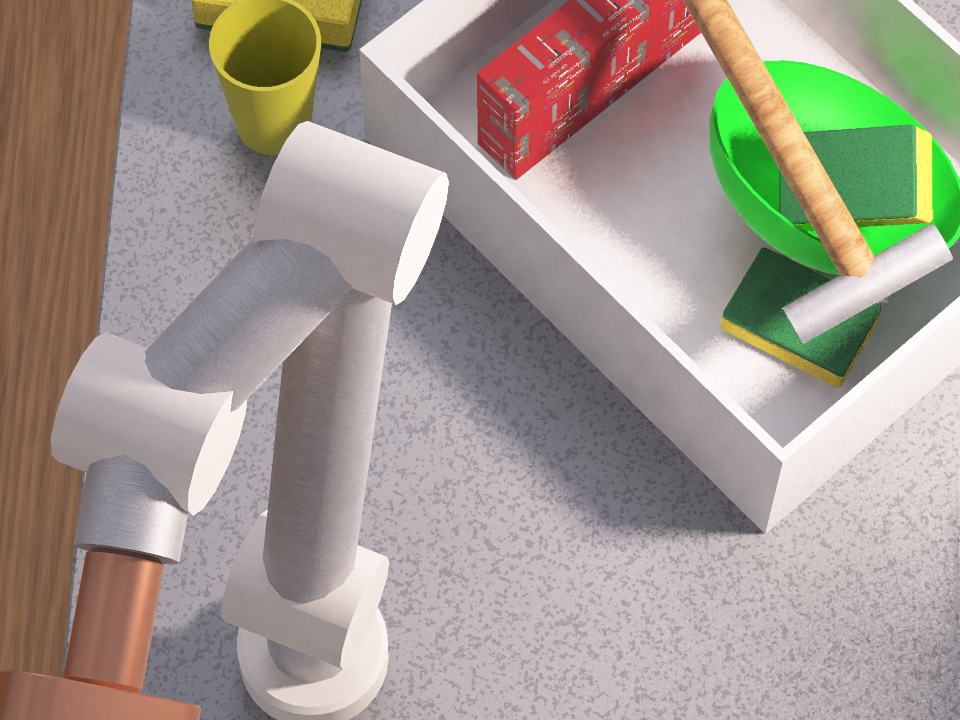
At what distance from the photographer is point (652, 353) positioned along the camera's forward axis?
196.2 cm

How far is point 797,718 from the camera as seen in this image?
196.0 centimetres

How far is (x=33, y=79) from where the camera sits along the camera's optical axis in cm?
311.7

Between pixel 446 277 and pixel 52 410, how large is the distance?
96.0 cm

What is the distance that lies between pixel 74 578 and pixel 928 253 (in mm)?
591

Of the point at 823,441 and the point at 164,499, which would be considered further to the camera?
the point at 823,441

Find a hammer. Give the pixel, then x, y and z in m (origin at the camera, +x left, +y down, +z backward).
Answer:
[813,189], at (-0.213, -0.109, -1.959)

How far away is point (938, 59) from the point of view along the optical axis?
6.745 ft

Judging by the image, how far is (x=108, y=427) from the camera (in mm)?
1580

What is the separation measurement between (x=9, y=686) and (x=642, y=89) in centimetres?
78.1

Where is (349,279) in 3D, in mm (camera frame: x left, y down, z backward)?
(67, -42, -1582)

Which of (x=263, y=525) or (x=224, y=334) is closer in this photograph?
(x=224, y=334)

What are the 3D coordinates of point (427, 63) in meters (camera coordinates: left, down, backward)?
(0.036, -0.204, -2.105)

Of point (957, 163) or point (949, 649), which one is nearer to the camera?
point (949, 649)

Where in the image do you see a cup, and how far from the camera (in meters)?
[267,60], 2.117 meters

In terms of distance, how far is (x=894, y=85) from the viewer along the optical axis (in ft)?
6.986

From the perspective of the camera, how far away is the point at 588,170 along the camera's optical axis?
6.967 ft

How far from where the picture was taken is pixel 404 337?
207.2cm

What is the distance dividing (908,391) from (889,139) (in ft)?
0.544
